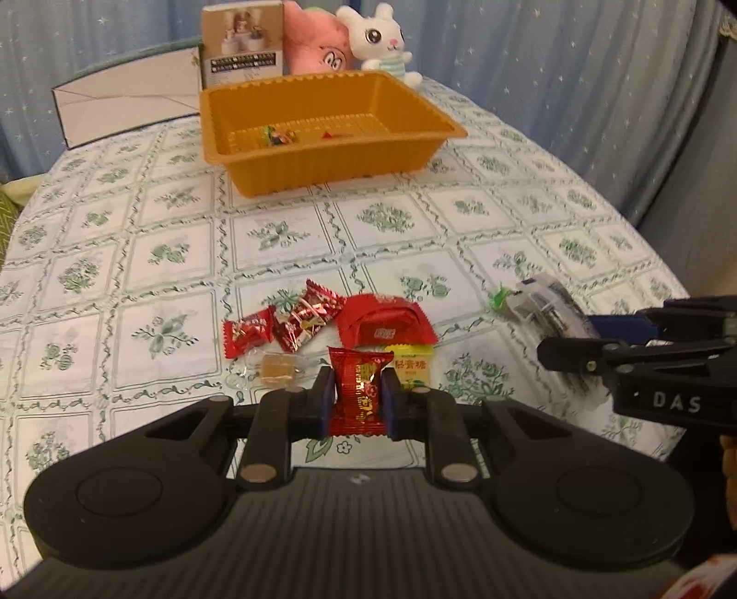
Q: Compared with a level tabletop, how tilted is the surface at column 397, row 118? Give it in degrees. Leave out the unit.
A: 76
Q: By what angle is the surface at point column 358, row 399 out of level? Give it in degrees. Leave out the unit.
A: 12
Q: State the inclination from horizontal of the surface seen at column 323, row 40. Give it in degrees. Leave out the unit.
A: 69
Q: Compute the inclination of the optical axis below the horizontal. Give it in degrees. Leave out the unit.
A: 51
